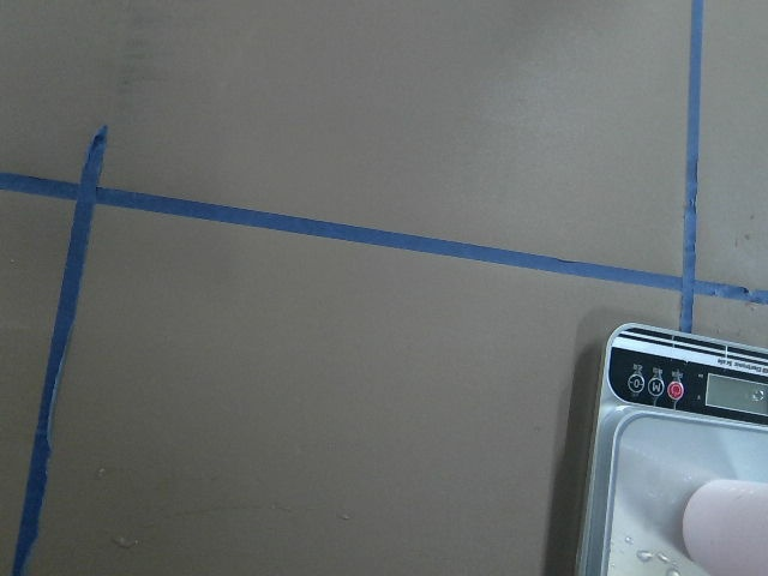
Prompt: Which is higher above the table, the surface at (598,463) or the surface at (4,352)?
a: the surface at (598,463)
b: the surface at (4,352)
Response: a

